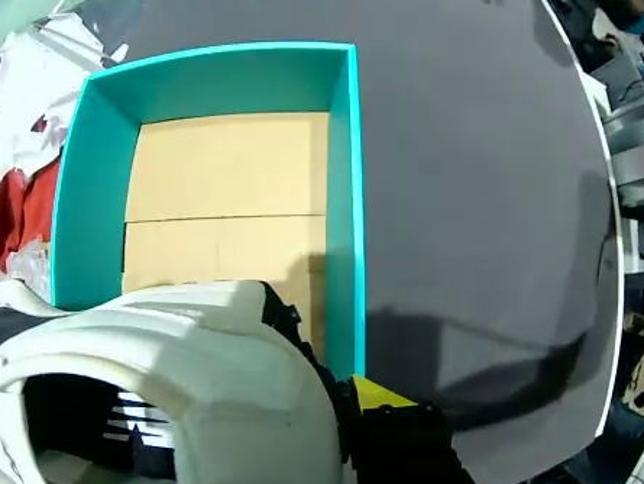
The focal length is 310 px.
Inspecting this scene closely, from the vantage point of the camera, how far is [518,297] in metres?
0.39

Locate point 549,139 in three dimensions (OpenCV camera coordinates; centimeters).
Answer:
(41.3, -19.8, 42.8)

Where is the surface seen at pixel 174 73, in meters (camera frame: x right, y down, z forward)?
(-0.161, -0.185, 0.269)

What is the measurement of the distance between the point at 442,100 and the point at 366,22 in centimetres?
19.0

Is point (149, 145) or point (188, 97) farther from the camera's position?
point (149, 145)

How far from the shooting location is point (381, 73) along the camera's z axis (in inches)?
16.11

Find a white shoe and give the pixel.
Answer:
[175,410]

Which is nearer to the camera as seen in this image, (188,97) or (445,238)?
(188,97)

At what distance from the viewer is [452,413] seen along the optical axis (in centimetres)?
36.5

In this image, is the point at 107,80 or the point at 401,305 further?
the point at 401,305

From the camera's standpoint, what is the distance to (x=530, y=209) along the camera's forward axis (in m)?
0.41

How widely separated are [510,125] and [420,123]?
0.18m

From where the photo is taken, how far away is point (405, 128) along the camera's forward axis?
0.40 m

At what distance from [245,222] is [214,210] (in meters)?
0.04

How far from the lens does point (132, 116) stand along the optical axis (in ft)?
1.11

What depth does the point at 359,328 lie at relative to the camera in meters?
0.23

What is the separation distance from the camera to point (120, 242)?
0.34 m

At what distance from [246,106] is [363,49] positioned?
0.691 feet
